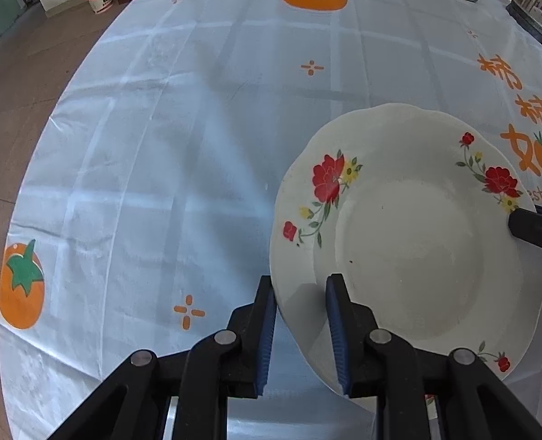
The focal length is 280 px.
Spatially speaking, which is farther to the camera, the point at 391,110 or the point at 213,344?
the point at 391,110

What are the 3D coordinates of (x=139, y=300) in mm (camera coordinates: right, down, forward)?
(-87, 53, 164)

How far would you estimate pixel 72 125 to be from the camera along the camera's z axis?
217mm

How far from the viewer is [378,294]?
141mm

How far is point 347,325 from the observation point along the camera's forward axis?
0.275 feet

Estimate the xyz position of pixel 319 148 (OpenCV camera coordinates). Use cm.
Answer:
(2.5, -3.7, 13.9)

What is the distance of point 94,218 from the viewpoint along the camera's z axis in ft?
0.601

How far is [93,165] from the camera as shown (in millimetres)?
199

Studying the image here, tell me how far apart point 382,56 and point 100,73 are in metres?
0.303

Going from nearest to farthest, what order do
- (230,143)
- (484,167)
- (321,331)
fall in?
1. (321,331)
2. (484,167)
3. (230,143)

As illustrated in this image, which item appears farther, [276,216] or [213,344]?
[276,216]

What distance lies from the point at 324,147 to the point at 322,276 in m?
0.065

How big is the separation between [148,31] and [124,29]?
0.165ft

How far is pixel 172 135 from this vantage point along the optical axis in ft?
0.664

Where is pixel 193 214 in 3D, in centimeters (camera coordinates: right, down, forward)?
(-5.1, -0.3, 18.1)

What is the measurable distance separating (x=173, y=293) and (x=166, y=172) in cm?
8.6

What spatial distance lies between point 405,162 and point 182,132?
0.163 metres

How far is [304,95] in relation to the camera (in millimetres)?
209

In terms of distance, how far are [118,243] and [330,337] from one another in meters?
0.151

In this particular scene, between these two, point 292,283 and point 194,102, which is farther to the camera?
point 194,102

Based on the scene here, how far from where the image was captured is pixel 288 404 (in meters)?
0.141

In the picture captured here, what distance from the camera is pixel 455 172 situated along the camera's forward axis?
0.493ft

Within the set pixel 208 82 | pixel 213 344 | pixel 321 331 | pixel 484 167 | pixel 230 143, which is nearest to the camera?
pixel 213 344
